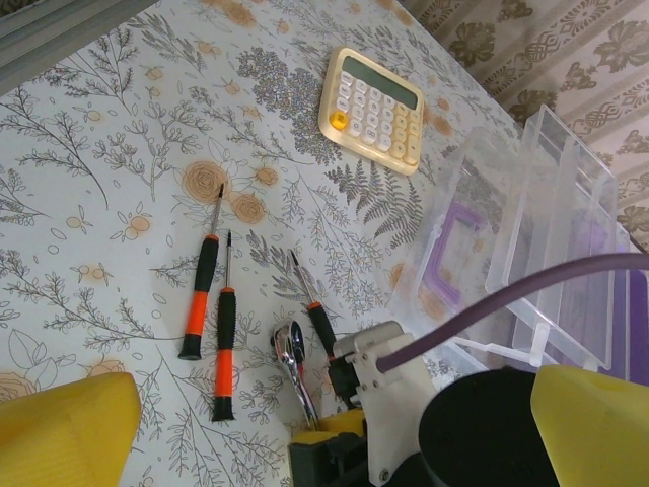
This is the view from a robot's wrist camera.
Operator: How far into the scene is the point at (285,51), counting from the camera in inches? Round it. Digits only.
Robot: 17
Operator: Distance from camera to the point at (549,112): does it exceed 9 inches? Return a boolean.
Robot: True
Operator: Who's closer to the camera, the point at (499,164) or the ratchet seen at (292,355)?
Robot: ratchet seen at (292,355)
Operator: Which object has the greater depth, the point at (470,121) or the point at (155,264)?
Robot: point at (470,121)
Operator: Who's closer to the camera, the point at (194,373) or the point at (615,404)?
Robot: point at (615,404)
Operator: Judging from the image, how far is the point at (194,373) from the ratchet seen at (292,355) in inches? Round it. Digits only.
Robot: 3
